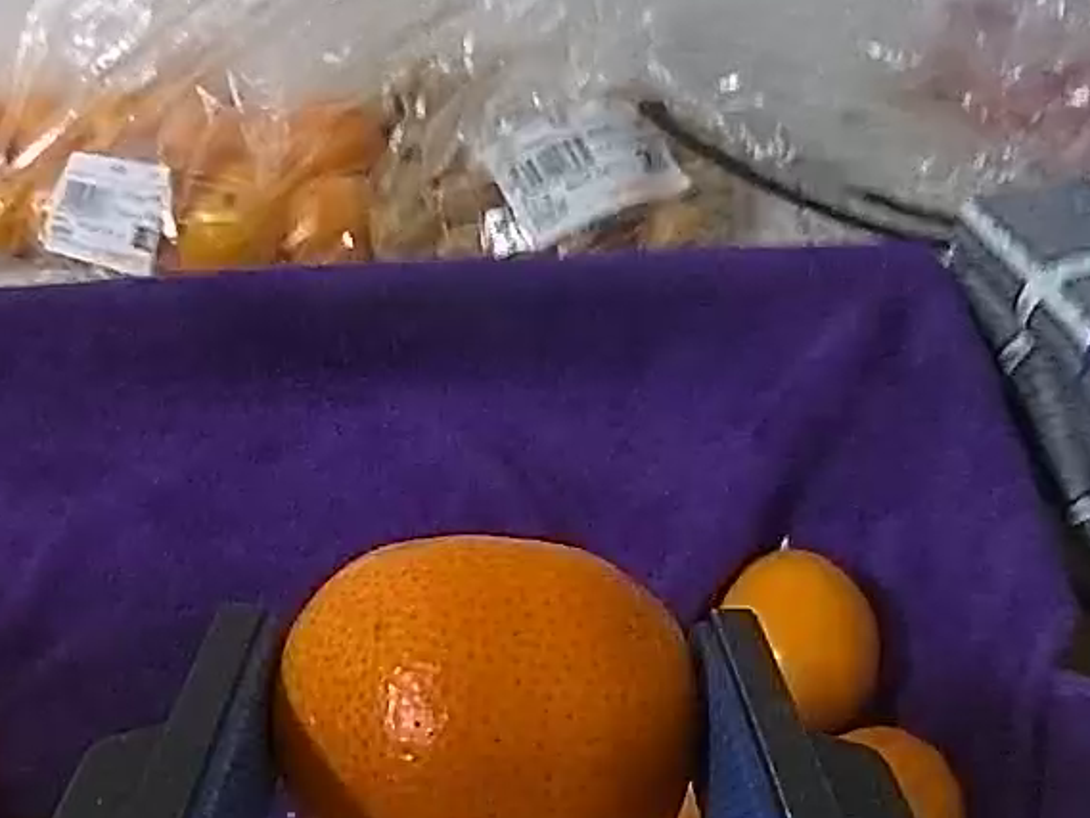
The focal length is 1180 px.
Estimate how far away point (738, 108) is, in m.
0.34
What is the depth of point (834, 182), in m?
0.32
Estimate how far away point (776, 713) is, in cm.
9.6
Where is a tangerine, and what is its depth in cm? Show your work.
Position in the image: (479, 707)
Edge pixels: (274, 722), (696, 722)
Size in pixels = 696 - 274 = 422 px
Physical size: about 3.9 cm
Depth = focal length * physical size / size in pixels = 1180 * 3.9 / 422 = 10.9 cm
